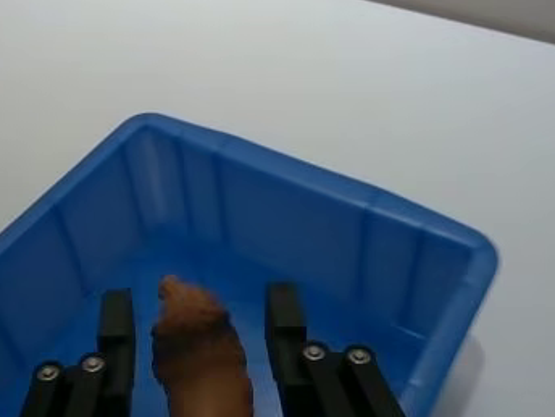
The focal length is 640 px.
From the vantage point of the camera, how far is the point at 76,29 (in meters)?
0.503

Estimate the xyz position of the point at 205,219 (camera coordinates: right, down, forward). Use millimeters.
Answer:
(-38, 5, 333)

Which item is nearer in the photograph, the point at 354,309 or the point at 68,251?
the point at 68,251

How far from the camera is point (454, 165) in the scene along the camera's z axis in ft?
1.276

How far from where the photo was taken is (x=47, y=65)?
1.546 feet

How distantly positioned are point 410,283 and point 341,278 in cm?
3.5

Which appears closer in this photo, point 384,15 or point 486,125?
point 486,125

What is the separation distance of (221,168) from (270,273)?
63 mm

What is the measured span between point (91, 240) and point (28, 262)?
3.9 centimetres

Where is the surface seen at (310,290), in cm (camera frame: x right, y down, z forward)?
(1.5, 3.9, 32.3)

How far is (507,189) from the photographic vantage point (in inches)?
14.77

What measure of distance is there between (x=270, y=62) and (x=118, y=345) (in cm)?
34.1

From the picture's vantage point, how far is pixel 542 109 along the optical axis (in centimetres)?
42.1

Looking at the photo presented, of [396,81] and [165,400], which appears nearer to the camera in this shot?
[165,400]

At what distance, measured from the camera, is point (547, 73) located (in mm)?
443

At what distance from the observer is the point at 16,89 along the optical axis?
45.2 cm

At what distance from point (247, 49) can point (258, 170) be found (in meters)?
0.213

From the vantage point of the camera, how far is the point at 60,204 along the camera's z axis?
0.903 feet

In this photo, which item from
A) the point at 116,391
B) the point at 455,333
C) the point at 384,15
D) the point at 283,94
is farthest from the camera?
the point at 384,15

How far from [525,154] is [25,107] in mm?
331

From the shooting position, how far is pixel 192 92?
44.4 cm

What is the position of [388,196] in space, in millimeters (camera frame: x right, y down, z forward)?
(45, -6, 274)

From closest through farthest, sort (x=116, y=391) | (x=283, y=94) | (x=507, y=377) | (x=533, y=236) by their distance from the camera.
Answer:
(x=116, y=391) → (x=507, y=377) → (x=533, y=236) → (x=283, y=94)
